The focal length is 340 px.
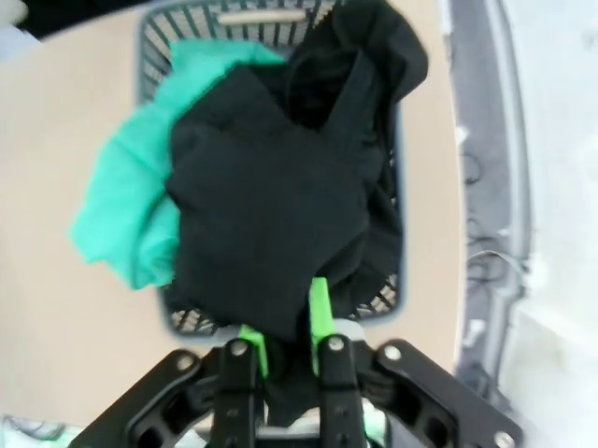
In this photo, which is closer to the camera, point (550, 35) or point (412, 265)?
point (412, 265)

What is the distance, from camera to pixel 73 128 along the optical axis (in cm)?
34.7

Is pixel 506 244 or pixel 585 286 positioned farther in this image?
pixel 506 244

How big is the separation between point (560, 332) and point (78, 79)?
1.698m

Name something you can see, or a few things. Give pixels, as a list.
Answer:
- black garment [272,225]

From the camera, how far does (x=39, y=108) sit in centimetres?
33.3

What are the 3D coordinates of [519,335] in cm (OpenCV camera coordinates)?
(108.6, 52.2, 138.9)

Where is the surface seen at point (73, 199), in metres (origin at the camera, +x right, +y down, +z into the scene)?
(-0.285, -0.039, 0.364)

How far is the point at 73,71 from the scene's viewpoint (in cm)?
33.2

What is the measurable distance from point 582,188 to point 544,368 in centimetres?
81.3

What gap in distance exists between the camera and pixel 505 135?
1.387m

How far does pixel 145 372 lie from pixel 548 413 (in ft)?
5.422

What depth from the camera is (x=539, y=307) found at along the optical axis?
133.1cm

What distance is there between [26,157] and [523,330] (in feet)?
6.094

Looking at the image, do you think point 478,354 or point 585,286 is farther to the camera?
point 478,354

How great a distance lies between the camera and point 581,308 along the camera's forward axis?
3.493ft

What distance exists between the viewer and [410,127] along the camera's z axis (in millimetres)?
402

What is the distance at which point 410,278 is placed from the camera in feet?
1.437
